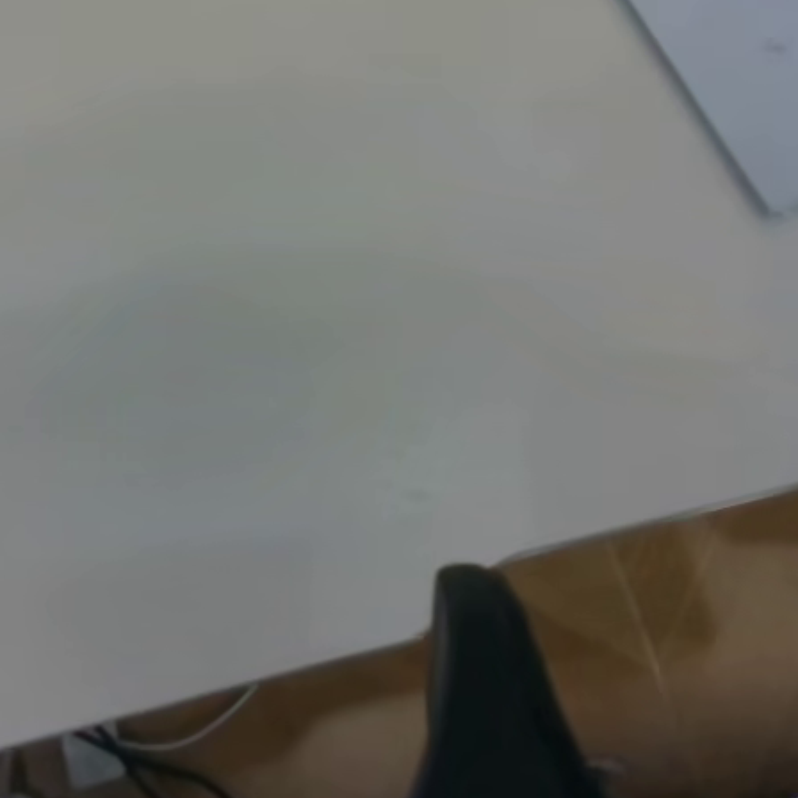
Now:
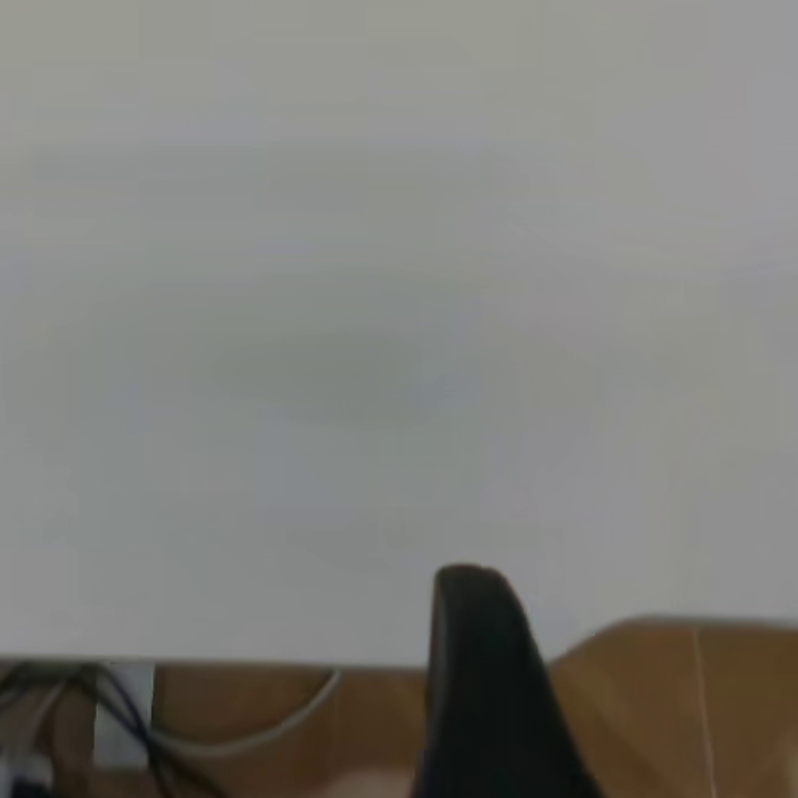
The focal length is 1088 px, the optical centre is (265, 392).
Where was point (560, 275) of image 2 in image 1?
[363, 258]
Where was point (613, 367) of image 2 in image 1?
[431, 333]
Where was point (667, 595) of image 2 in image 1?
[527, 529]
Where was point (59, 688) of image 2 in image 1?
hidden
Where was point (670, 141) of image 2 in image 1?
[431, 106]
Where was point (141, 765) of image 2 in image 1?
[119, 774]
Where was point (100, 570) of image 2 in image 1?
[9, 658]
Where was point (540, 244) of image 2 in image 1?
[338, 234]
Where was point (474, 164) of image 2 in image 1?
[259, 172]
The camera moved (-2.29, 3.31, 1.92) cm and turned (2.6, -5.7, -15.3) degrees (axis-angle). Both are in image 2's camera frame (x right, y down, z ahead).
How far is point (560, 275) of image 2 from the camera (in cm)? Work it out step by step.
Match in image 1: (363, 258)
Lens distortion: small
Without the rotation = (363, 258) rotated by (-2.6, 5.7, 15.3) degrees = (497, 351)
Parallax in y = 351 − 275 = 76 px
Pixels from centre = 351 − 392 = -41 px
Depth = (focal length × move down − pixels from centre × move ahead) ÷ parallax = (1088 × 3.31 − (-41) × 1.92) ÷ 76 = (3601.28 − (-78.72)) ÷ 76 = 3680 ÷ 76 = 48.4 cm
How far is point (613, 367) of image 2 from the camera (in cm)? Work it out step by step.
Match in image 1: (431, 333)
Lens distortion: small
Without the rotation = (431, 333) rotated by (-2.6, 5.7, 15.3) degrees = (546, 443)
Parallax in y = 443 − 367 = 76 px
Pixels from centre = 443 − 392 = 51 px
Depth = (focal length × move down − pixels from centre × move ahead) ÷ parallax = (1088 × 3.31 − 51 × 1.92) ÷ 76 = (3601.28 − 97.92) ÷ 76 = 3503.36 ÷ 76 = 46.1 cm
